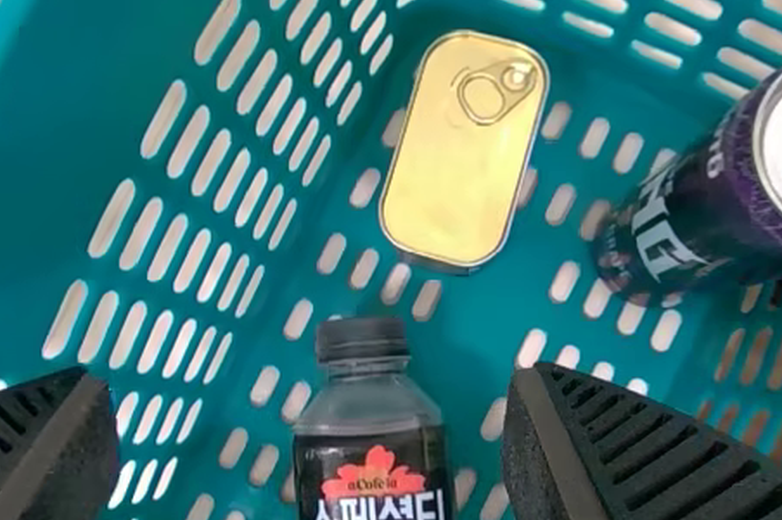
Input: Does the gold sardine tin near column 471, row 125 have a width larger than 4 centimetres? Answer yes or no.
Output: yes
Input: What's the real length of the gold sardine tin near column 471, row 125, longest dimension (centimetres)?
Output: 10.2
